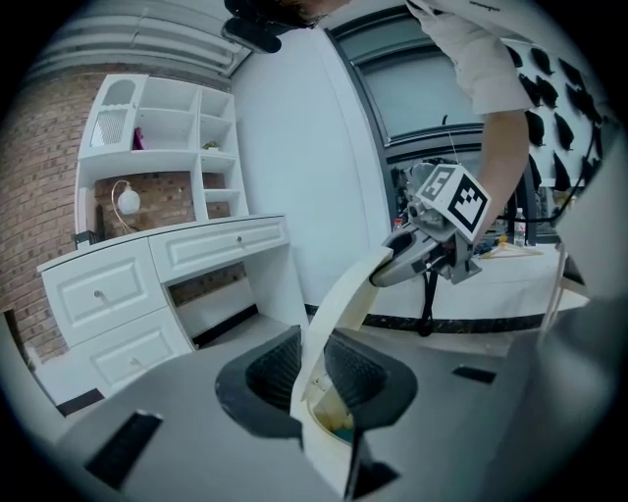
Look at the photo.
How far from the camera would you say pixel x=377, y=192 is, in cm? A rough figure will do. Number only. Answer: 65
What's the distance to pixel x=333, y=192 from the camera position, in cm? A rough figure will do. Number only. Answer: 78
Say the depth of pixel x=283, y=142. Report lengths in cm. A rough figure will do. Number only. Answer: 87
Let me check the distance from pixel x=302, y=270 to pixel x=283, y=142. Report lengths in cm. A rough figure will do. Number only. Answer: 90
